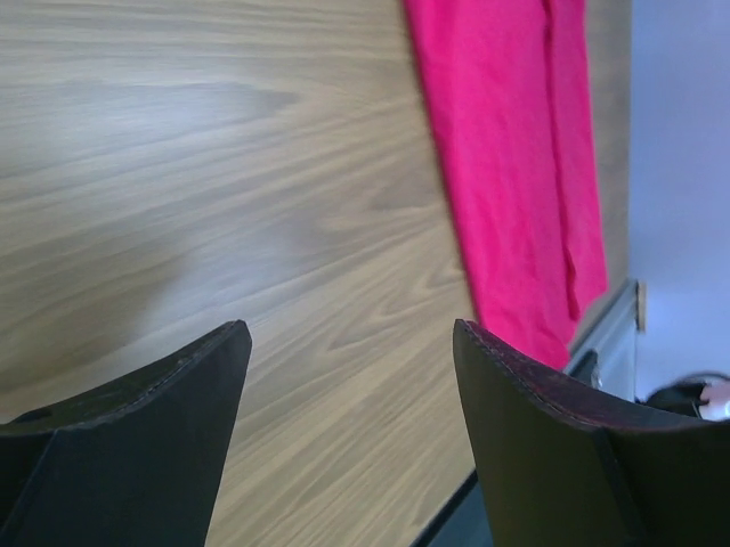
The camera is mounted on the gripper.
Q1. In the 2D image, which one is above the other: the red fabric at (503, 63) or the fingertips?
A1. In the 2D image, the red fabric at (503, 63) is above the fingertips.

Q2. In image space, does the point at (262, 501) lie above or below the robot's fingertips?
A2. In the shot, the point at (262, 501) is below the robot's fingertips.

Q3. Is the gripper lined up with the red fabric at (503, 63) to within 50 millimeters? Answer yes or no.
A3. no

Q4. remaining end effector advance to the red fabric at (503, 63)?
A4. Around 26.6 centimeters forward.

